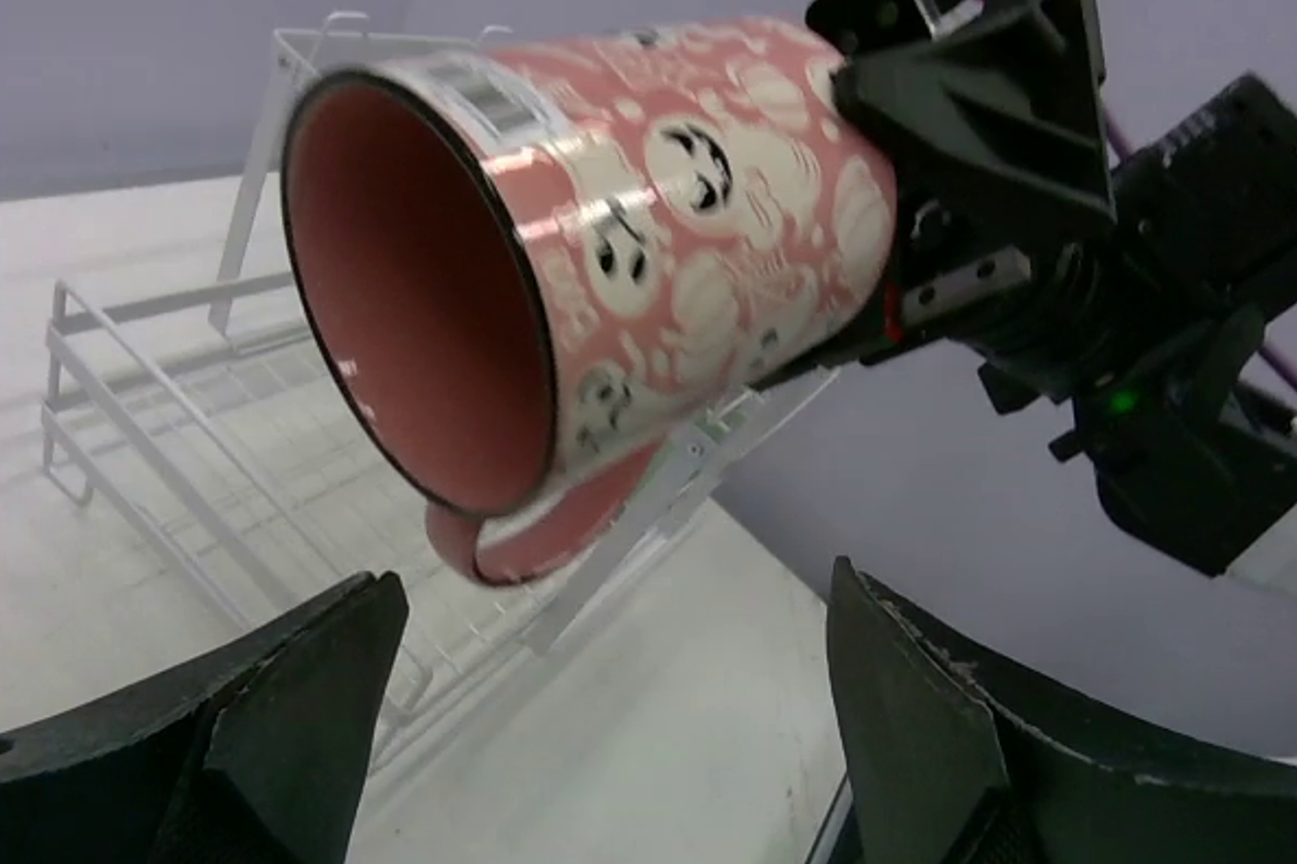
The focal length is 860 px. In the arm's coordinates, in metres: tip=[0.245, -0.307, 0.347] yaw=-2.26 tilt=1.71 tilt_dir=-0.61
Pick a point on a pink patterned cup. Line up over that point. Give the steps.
Pink patterned cup: pixel (565, 241)
Spot straight below the gripper: below the picture
Gap right in the picture ≈ -0.033 m
Gap up in the picture ≈ 0.030 m
Picture right, in the arm's axes = (cos(yaw), sin(yaw)) = (cos(-2.26), sin(-2.26)) = (-0.636, -0.772)
Picture up, in the arm's axes = (-sin(yaw), cos(yaw)) = (0.772, -0.636)
Move = gap right × picture right + gap up × picture up = -0.033 × (-0.636, -0.772) + 0.030 × (0.772, -0.636) = (0.044, 0.006) m
Target = tip + move = (0.245, -0.307) + (0.044, 0.006) = (0.289, -0.301) m
Length of the move = √(0.044² + 0.006²) = 0.044 m
Lined up before the move (within 0.02 m)? 0.044 ≥ 0.02, so no
